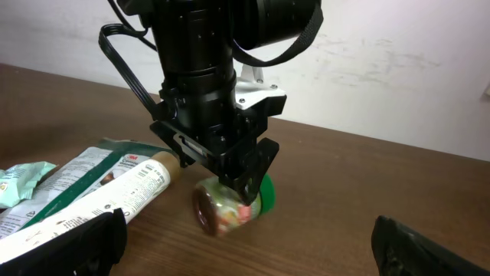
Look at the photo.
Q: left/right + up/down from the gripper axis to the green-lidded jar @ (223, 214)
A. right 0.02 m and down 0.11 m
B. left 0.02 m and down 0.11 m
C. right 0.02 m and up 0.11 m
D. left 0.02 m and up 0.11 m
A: B. left 0.02 m and down 0.11 m
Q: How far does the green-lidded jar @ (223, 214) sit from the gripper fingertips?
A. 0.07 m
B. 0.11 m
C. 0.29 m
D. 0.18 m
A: D. 0.18 m
